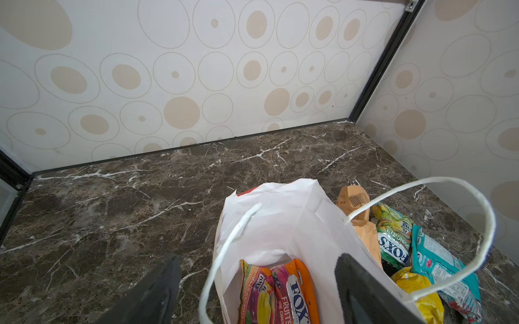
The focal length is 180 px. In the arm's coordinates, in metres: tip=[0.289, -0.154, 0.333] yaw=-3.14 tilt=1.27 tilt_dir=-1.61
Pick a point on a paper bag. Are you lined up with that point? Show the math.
Paper bag: pixel (296, 226)
Where the gripper would land, going straight down: below the image
Offset right in the image ~ 0.089 m
Offset up in the image ~ 0.115 m
Image right, in the arm's axes = (cos(yaw), sin(yaw)) = (cos(-3.14), sin(-3.14)) = (-1.000, -0.002)
Image up, in the arm's axes = (-sin(yaw), cos(yaw)) = (0.002, -1.000)
Move = offset right * image right + offset up * image up = 0.089 * (-1.000, -0.002) + 0.115 * (0.002, -1.000) = (-0.089, -0.115) m
Target = tip + move = (0.289, -0.154) + (-0.089, -0.115) = (0.200, -0.269) m
Length of the move = sqrt((-0.089)**2 + (-0.115)**2) = 0.145 m
Lined up (within 0.02 m)? 0.145 >= 0.02, so no
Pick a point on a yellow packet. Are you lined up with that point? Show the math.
Yellow packet: pixel (408, 280)
Where the gripper would land, going straight down: below the image
Offset right in the image ~ 0.337 m
Offset up in the image ~ 0.069 m
Image right, in the arm's axes = (cos(yaw), sin(yaw)) = (cos(-3.14), sin(-3.14)) = (-1.000, -0.002)
Image up, in the arm's axes = (-sin(yaw), cos(yaw)) = (0.002, -1.000)
Move = offset right * image right + offset up * image up = 0.337 * (-1.000, -0.002) + 0.069 * (0.002, -1.000) = (-0.337, -0.070) m
Target = tip + move = (0.289, -0.154) + (-0.337, -0.070) = (-0.048, -0.224) m
Length of the move = sqrt((-0.337)**2 + (-0.070)**2) = 0.344 m
Lined up (within 0.02 m)? 0.344 >= 0.02, so no
